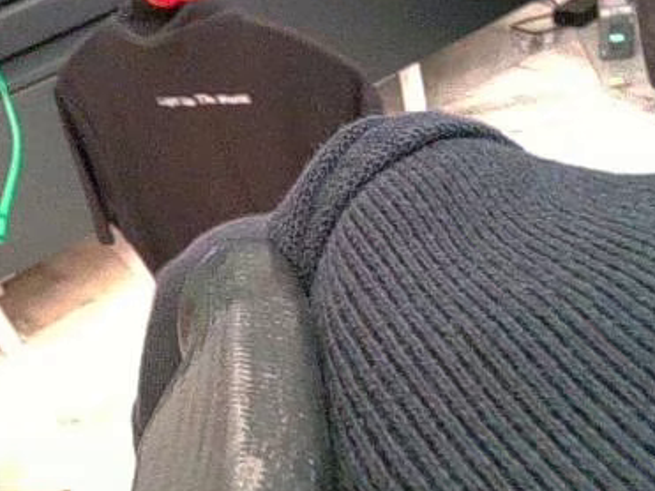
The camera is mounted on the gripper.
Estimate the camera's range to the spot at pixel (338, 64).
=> 63 cm.
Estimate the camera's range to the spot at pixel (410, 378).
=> 7 cm.
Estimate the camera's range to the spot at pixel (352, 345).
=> 7 cm.
